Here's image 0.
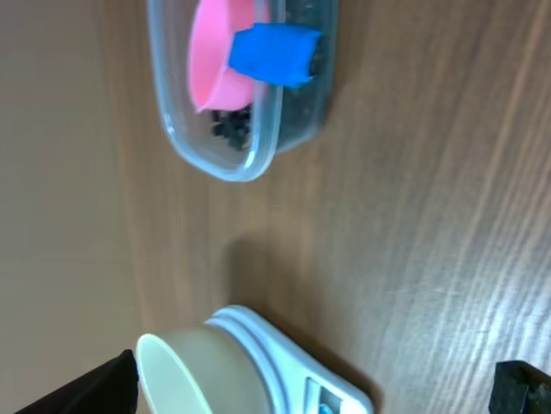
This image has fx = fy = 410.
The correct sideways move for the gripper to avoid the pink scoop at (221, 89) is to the right.
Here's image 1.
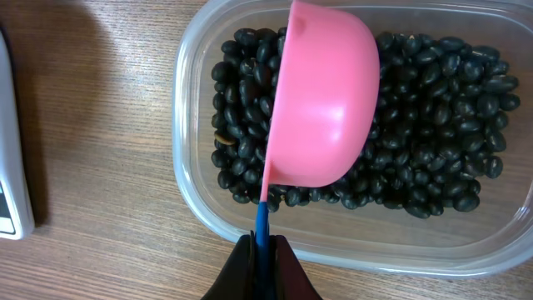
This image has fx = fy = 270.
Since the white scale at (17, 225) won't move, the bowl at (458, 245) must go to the left in the image to meet it.
